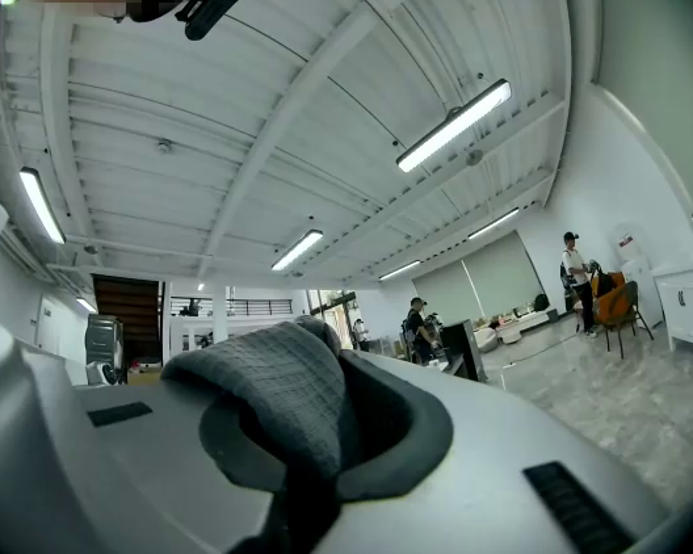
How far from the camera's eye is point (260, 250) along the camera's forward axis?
10.427ft

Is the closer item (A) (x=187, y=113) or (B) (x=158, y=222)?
(A) (x=187, y=113)

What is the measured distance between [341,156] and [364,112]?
50.7cm

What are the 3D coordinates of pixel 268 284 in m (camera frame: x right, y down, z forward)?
(-1.652, 0.174, 4.059)

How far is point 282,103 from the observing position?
1057 millimetres

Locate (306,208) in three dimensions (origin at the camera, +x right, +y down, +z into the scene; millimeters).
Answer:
(-516, -893, 2450)

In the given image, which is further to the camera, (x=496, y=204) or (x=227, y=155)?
(x=496, y=204)

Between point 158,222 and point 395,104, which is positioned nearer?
point 395,104

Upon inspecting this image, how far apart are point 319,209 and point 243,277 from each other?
2.34m

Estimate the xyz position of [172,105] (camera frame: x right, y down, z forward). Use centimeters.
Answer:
(-124.2, -120.2, 80.7)

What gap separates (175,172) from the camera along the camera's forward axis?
52.79 inches

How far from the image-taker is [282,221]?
2.58 meters

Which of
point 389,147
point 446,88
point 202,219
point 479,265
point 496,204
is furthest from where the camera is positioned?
point 479,265

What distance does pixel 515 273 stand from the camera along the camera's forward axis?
13.135ft

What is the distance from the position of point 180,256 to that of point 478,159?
436.5cm

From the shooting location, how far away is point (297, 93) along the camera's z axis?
0.95 m

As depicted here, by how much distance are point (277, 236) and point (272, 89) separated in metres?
2.14

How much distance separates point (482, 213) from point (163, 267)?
19.937 ft

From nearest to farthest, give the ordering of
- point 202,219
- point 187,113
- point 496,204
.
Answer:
point 187,113
point 202,219
point 496,204

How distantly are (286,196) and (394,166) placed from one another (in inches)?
51.30

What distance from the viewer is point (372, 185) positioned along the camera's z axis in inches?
90.66

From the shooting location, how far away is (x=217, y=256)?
9.601 ft

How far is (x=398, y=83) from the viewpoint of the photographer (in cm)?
113.6
